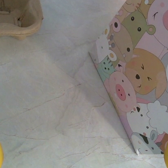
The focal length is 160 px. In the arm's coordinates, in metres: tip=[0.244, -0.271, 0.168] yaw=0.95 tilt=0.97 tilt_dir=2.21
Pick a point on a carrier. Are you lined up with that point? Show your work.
Carrier: at (0, 11)
Going straight down, the gripper lands at: (38, 160)
Gap right in the picture ≈ -0.090 m
Gap up in the picture ≈ 0.223 m
Picture right, in the arm's axes = (cos(yaw), sin(yaw)) = (cos(0.95), sin(0.95)) = (0.582, 0.813)
Picture up, in the arm's axes = (-sin(yaw), cos(yaw)) = (-0.813, 0.582)
Move = gap right · picture right + gap up · picture up = -0.090 · (0.582, 0.813) + 0.223 · (-0.813, 0.582) = (-0.234, 0.057) m
New position = tip + move = (0.244, -0.271) + (-0.234, 0.057) = (0.010, -0.214) m
Length of the move = √((-0.234)² + 0.057²) = 0.241 m
Lined up (within 0.02 m)? 0.241 ≥ 0.02, so no
